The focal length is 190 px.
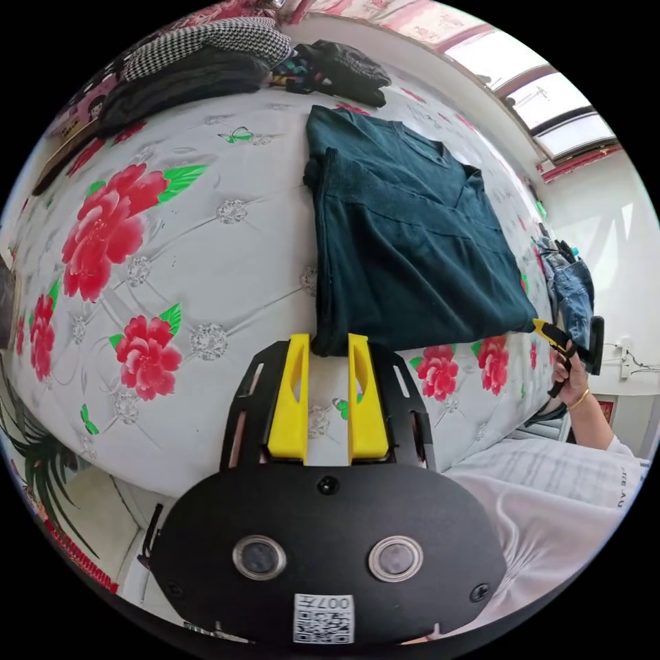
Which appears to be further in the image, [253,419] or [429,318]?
[429,318]

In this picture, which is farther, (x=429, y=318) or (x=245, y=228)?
(x=429, y=318)

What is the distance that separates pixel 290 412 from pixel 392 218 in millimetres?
215

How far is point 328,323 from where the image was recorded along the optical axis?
15.8 centimetres

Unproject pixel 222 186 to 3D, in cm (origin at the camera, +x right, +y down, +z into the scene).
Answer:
(-11.3, -15.3, 14.4)

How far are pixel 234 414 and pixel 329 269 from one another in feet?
0.43

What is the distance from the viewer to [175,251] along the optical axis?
13.0 cm

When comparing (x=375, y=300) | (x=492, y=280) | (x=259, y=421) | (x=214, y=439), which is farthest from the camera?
(x=492, y=280)

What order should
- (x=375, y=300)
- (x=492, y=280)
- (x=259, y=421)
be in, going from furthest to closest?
(x=492, y=280) > (x=375, y=300) > (x=259, y=421)

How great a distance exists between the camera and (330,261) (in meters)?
0.16

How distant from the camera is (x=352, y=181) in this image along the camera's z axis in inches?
6.64

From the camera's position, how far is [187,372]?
0.423 feet

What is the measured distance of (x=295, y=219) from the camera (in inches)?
6.58

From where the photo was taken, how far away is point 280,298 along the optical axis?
6.26 inches

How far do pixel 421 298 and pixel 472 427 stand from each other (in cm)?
21.0

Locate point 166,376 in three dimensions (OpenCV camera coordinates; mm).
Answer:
(-137, 34, 122)

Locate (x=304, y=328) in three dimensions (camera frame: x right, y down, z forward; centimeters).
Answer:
(-2.3, -0.6, 16.3)

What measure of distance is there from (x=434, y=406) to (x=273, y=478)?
20.8 cm

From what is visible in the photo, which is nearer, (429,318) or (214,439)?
(214,439)

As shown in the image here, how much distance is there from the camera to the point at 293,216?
166 millimetres

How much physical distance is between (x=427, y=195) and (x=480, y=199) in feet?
0.69

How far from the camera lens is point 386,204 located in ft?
0.61

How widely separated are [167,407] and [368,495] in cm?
16.6
